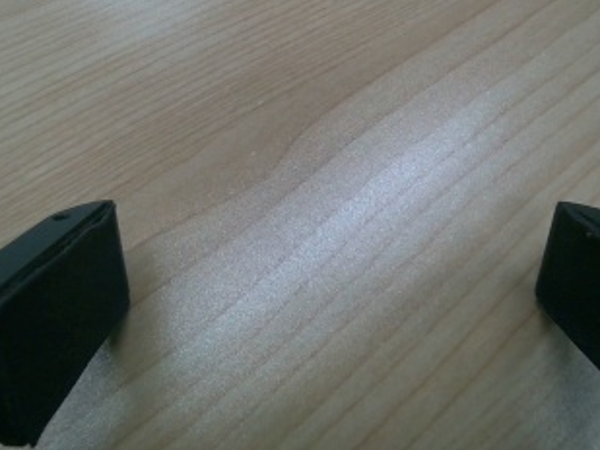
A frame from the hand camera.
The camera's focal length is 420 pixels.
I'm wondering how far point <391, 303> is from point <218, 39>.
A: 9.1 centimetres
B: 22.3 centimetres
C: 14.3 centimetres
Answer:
A
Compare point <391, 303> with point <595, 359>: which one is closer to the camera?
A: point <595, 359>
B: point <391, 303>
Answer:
A
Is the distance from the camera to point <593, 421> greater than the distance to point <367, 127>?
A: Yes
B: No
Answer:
B
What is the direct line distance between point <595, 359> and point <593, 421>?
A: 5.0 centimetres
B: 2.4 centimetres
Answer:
B
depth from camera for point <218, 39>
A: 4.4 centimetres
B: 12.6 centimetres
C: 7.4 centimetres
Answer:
B
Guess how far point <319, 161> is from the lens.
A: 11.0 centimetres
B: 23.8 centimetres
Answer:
A
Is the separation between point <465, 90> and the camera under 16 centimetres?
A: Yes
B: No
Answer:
A
